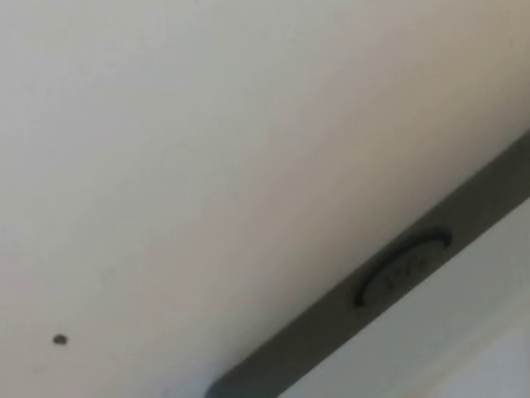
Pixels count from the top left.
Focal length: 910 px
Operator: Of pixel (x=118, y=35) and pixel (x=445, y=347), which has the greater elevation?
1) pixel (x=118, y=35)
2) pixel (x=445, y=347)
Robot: 2)
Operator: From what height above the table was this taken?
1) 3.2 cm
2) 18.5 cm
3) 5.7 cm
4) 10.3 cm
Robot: 2)
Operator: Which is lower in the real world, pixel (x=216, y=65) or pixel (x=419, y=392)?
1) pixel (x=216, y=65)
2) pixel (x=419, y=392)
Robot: 1)
